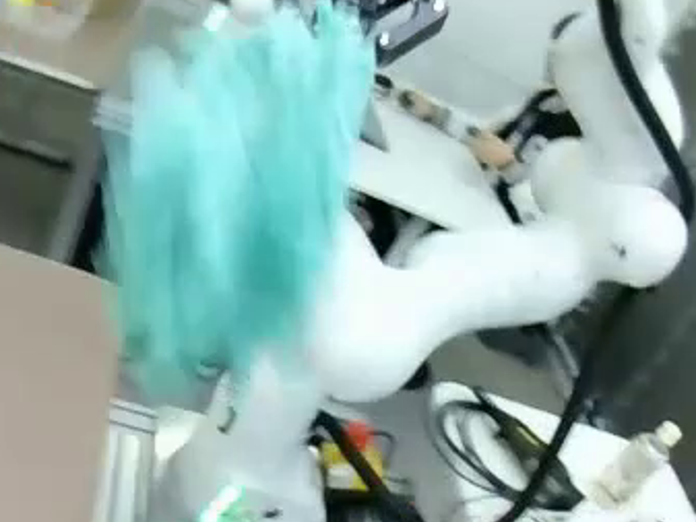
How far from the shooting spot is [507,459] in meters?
1.012

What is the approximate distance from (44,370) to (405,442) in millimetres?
531

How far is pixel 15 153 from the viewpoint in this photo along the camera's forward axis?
2528 millimetres

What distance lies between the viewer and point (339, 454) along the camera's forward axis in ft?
3.044

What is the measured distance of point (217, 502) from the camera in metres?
0.773

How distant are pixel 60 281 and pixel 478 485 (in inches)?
25.68

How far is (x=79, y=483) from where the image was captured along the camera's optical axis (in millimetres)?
727

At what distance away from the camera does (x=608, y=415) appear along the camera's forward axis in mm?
2527

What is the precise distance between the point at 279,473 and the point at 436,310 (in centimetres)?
28.4

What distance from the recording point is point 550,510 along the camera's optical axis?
0.980 m

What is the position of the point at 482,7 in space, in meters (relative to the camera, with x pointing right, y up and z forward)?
(0.637, 1.212, 3.375)

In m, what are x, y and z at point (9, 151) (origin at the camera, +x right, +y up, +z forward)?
(-1.220, 0.431, 2.516)

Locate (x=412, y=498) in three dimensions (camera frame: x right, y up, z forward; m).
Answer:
(0.091, -0.325, 0.987)

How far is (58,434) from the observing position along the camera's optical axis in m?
0.773

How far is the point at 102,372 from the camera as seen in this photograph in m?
0.902

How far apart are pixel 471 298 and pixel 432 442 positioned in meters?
0.439
